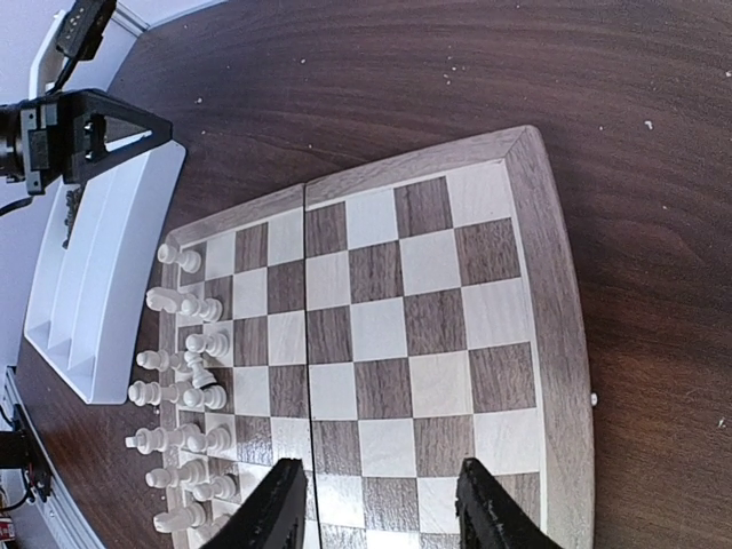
Relative to where the hand is now, is the board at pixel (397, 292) left or right? Tell me briefly.
=> Right, that's it.
Along the gripper's pointing direction, would the white pawn at pixel (189, 260) lie beyond a 10 centimetres advance? Write 1 for yes and 0 for no.
=> 1
Find the depth of the board. Report lengths in centimeters. No need to be exact. Tell me briefly.
=> It's about 20 centimetres away.
